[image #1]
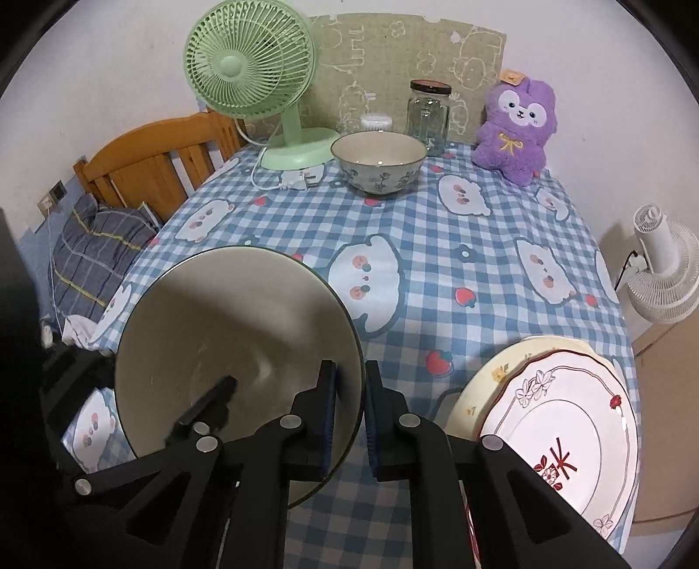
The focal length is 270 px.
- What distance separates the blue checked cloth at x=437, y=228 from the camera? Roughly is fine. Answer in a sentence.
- Along the camera's viewing axis, the blue checked cloth at x=437, y=228 is 31 centimeters out.
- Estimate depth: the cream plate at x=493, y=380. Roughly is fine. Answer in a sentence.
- From the viewpoint of this photo, the cream plate at x=493, y=380 is 16 centimeters away.
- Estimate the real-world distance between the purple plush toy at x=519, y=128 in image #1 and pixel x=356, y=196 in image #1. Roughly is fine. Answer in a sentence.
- The direct distance between the purple plush toy at x=519, y=128 in image #1 and pixel x=356, y=196 in image #1 works out to 31 centimeters.
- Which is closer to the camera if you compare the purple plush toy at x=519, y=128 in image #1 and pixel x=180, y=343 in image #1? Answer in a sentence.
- Measured from the camera, the closer of the purple plush toy at x=519, y=128 in image #1 and pixel x=180, y=343 in image #1 is pixel x=180, y=343 in image #1.
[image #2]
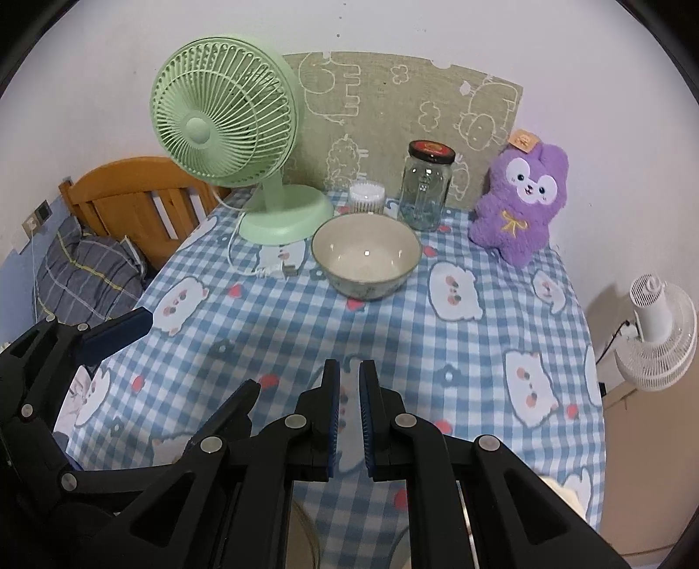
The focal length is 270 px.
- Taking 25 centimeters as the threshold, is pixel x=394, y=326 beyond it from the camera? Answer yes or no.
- Yes.
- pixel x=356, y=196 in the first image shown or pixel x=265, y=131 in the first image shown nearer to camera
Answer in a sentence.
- Comparing how far pixel x=356, y=196 in the first image shown and pixel x=265, y=131 in the first image shown are from the camera, the nearer is pixel x=356, y=196 in the first image shown.
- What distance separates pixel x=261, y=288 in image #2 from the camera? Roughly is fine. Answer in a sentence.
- Seen from the camera, pixel x=261, y=288 in image #2 lies at a depth of 35 centimeters.
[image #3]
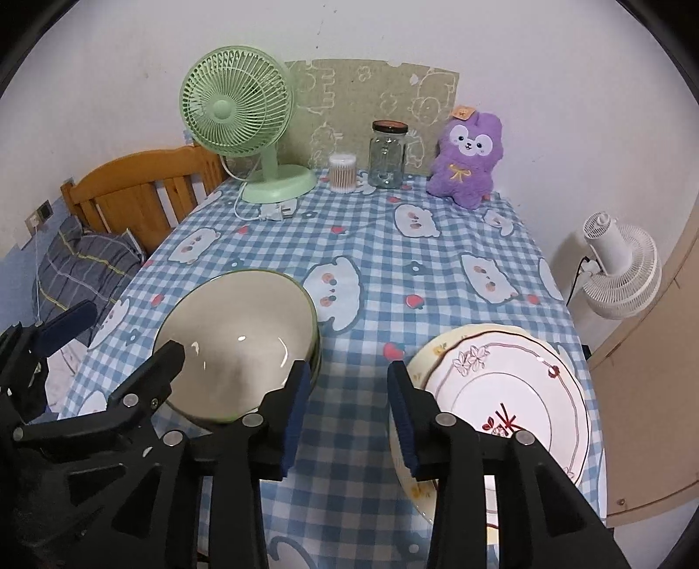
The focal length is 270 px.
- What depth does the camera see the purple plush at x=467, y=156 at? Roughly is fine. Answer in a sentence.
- In this image, the depth of the purple plush at x=467, y=156 is roughly 44 centimeters.
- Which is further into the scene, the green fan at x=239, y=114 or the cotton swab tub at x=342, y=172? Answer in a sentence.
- Between the green fan at x=239, y=114 and the cotton swab tub at x=342, y=172, the one lying at greater depth is the cotton swab tub.
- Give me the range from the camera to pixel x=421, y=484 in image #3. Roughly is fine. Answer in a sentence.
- The distance between the lens and pixel x=421, y=484 in image #3 is 15 centimeters.
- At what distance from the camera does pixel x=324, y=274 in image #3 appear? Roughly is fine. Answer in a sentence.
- Pixel x=324, y=274 in image #3 lies at roughly 35 centimeters from the camera.
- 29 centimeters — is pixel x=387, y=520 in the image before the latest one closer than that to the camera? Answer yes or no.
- Yes.
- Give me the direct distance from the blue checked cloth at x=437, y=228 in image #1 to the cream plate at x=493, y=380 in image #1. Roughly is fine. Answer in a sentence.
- Taking depth into account, the blue checked cloth at x=437, y=228 in image #1 and the cream plate at x=493, y=380 in image #1 are 21 centimeters apart.
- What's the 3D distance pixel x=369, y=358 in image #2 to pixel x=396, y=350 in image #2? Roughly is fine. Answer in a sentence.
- The estimated distance from pixel x=396, y=350 in image #2 to pixel x=369, y=358 in image #2 is 3 centimeters.
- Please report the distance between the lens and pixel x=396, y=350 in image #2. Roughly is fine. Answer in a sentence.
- The range from the camera to pixel x=396, y=350 in image #2 is 29 centimeters.
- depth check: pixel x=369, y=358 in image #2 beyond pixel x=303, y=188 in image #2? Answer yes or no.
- No.
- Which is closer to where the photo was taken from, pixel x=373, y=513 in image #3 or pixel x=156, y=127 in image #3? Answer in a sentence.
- Of pixel x=373, y=513 in image #3 and pixel x=156, y=127 in image #3, the camera is closer to pixel x=373, y=513 in image #3.
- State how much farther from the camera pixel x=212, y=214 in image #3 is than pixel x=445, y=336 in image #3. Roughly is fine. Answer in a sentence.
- The camera's distance to pixel x=212, y=214 in image #3 is greater than its distance to pixel x=445, y=336 in image #3 by 23 centimeters.
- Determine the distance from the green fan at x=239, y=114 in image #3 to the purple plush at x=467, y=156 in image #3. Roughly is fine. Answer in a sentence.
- As the crow flies, the green fan at x=239, y=114 in image #3 to the purple plush at x=467, y=156 in image #3 is 42 centimeters.
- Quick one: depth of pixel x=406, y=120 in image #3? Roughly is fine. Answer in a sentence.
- Measured from the camera, pixel x=406, y=120 in image #3 is 49 centimeters away.
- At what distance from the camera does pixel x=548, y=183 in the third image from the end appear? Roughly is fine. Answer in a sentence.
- Seen from the camera, pixel x=548, y=183 in the third image from the end lies at a depth of 39 centimeters.
